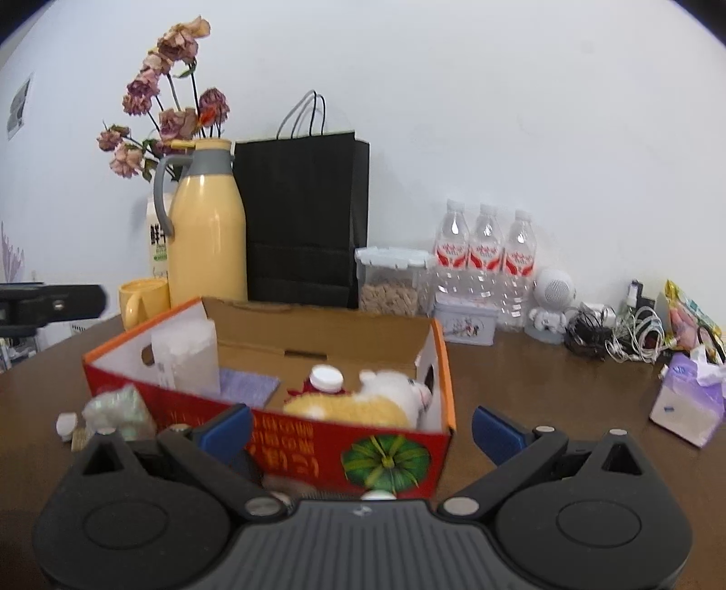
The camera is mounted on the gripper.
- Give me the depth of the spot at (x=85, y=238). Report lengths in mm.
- 849 mm or so.
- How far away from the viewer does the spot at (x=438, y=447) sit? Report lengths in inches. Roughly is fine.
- About 8 in from the camera.
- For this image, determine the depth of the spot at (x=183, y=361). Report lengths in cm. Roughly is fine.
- Roughly 27 cm.
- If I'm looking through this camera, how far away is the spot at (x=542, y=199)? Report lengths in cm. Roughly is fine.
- The depth is 54 cm.
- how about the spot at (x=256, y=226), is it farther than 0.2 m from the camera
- Yes.
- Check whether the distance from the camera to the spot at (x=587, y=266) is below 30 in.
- Yes.
